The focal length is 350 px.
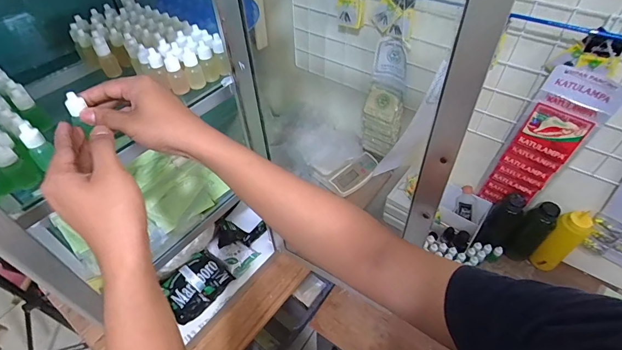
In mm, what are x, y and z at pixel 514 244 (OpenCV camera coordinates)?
(484, 164, 843)

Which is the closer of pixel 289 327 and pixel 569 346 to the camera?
pixel 569 346

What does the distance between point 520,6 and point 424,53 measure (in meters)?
0.190

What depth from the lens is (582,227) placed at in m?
0.739

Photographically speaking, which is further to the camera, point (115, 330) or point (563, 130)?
point (563, 130)

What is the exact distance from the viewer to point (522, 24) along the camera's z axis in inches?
23.44

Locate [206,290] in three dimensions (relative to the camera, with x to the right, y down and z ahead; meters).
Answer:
(-0.210, 0.230, 0.702)

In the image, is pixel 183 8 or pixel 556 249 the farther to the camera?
pixel 556 249

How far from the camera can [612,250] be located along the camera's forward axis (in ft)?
2.452

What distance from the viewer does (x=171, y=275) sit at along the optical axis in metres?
0.695

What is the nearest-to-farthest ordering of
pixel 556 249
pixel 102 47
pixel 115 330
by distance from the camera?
pixel 115 330 → pixel 102 47 → pixel 556 249

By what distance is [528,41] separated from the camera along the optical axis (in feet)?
2.056

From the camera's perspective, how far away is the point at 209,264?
698 millimetres

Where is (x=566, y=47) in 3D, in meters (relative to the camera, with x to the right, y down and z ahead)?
(0.422, -0.210, 0.588)

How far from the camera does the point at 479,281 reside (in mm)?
326

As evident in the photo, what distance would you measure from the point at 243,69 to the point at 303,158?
519mm

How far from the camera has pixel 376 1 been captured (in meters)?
0.723

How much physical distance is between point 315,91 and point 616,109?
652mm

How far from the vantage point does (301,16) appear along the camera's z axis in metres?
0.866

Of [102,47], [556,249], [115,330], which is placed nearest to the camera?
[115,330]

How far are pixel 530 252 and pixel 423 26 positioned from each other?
1.907ft

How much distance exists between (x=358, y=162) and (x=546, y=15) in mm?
508

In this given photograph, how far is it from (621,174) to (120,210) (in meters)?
0.820
